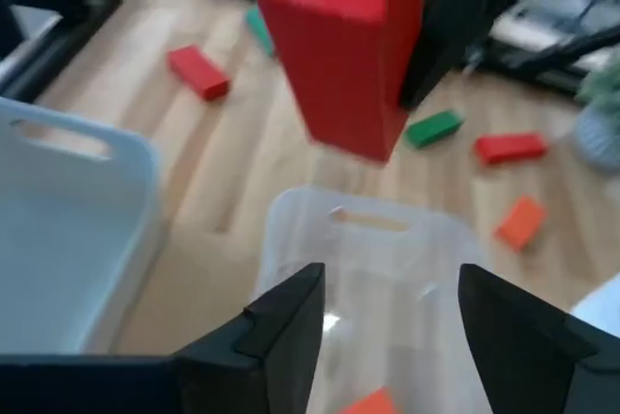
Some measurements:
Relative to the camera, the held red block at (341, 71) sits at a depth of 11 cm.
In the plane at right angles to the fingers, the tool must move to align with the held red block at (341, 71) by 2 cm left and 6 cm up.
